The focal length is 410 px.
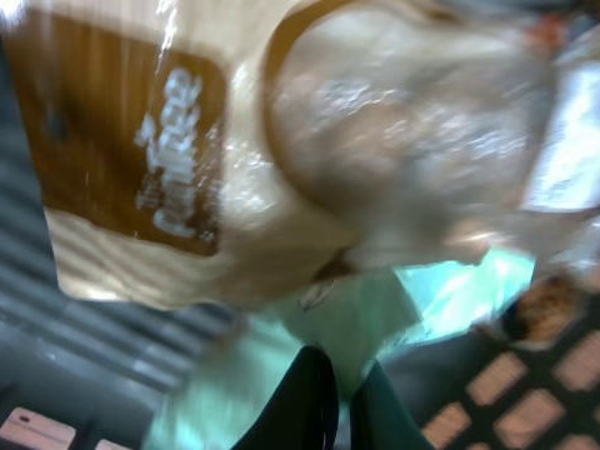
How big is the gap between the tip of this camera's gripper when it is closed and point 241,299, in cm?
7.2

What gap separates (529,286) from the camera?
175mm

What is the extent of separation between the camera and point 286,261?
14.7 centimetres

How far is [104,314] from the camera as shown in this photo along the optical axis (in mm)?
180

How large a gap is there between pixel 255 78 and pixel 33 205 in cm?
10.5

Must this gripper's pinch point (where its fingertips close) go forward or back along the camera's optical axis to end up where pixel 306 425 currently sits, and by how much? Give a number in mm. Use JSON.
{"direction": "back", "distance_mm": 27}

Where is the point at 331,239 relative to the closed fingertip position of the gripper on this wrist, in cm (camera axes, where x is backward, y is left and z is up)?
(-4.6, -0.4, 2.9)

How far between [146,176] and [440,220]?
0.321ft

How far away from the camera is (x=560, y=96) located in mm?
121

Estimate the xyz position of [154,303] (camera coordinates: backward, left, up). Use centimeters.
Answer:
(-17.3, 6.0, -3.2)

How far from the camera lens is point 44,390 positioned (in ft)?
0.590

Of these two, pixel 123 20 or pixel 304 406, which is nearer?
pixel 304 406

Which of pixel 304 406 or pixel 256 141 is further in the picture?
pixel 256 141

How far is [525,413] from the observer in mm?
164

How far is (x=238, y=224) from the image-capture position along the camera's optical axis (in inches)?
5.18

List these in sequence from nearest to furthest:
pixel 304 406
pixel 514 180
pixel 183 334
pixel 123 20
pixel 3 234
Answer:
pixel 304 406
pixel 123 20
pixel 514 180
pixel 3 234
pixel 183 334

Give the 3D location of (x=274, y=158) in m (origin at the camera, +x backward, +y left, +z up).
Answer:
(-0.118, 0.007, 0.019)

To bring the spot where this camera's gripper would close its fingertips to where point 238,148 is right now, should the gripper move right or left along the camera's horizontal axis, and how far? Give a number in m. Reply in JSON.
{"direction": "left", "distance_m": 0.025}

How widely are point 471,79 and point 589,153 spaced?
5.0 centimetres

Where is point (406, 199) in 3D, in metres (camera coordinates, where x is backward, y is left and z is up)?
(-0.133, -0.036, 0.009)

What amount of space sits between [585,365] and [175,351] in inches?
6.95

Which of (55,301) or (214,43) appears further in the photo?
(55,301)

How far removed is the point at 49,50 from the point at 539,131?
0.146 metres

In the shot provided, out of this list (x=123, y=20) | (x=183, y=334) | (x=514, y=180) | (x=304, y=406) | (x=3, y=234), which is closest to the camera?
(x=304, y=406)

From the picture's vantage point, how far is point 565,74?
0.120 meters

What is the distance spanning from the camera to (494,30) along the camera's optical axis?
0.125 metres

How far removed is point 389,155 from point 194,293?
94 millimetres
